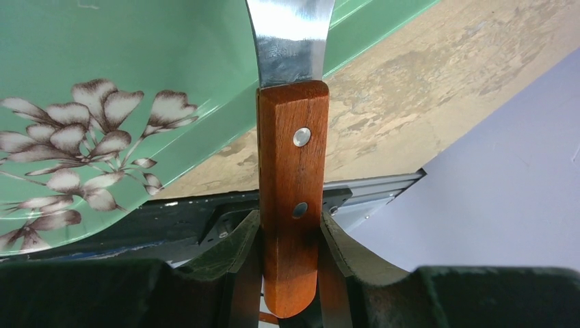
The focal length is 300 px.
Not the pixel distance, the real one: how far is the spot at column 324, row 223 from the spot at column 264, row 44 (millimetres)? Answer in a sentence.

Between the spot at column 324, row 223 and the spot at column 264, row 44, the distance is 71 millimeters.

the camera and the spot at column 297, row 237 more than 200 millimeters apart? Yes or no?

no

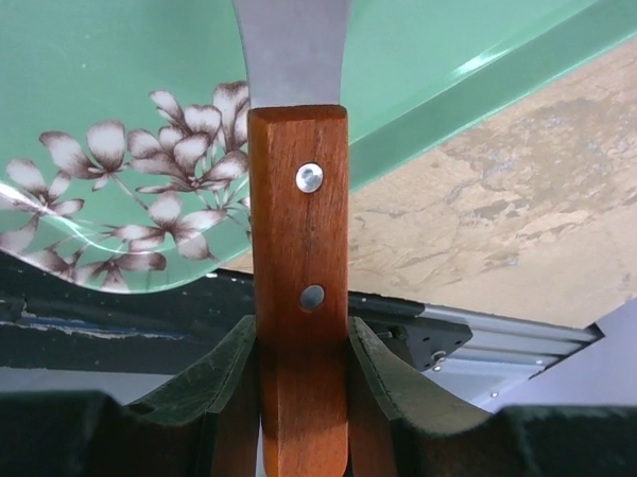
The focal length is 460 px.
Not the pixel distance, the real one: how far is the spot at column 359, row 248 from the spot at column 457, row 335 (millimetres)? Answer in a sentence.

Between the spot at column 359, row 248 and the spot at column 457, row 335, the distance is 165 millimeters.

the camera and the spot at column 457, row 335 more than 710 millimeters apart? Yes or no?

no

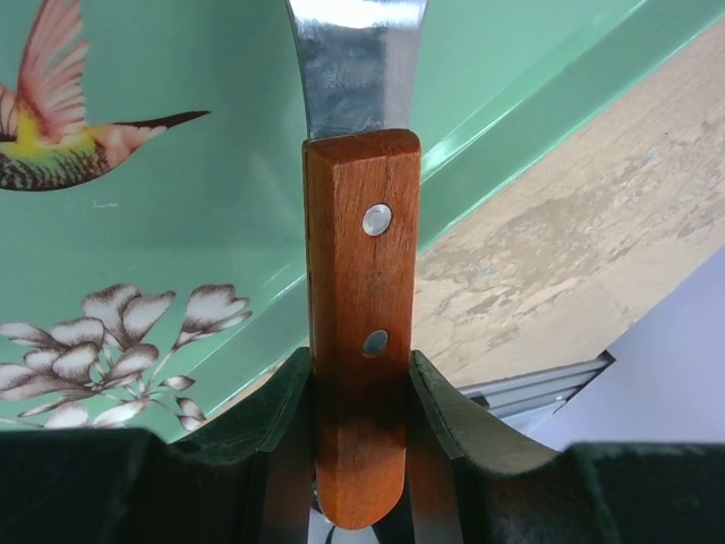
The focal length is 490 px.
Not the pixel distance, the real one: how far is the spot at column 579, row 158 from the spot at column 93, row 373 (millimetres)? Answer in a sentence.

Between the spot at column 579, row 158 and the spot at column 93, row 373, the distance is 215 millimeters.

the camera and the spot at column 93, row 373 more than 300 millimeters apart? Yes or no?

no

